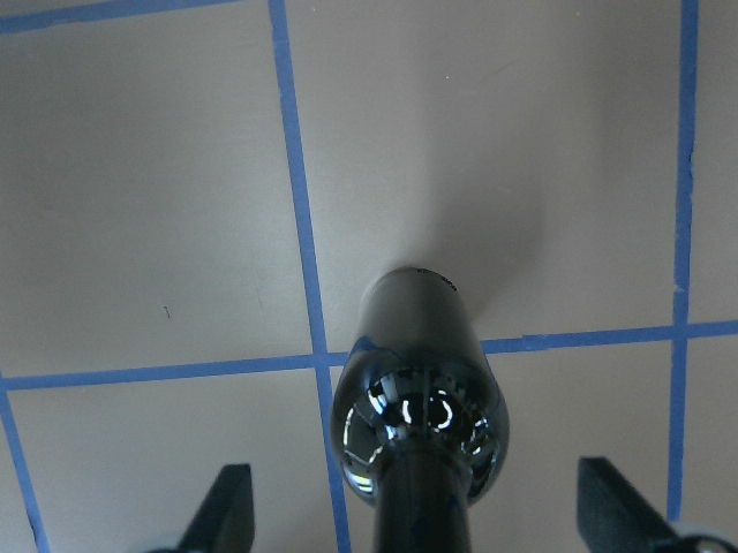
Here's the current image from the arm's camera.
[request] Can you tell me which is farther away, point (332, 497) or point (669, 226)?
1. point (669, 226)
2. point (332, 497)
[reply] 2
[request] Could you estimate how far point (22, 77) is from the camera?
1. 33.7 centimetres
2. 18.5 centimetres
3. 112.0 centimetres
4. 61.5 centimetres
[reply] 1
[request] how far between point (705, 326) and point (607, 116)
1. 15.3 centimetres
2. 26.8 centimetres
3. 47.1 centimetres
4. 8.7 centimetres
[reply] 1
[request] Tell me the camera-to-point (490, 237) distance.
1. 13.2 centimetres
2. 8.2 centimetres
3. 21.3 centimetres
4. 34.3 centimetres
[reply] 4
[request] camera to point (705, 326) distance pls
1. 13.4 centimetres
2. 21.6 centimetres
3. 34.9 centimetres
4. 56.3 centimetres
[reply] 3
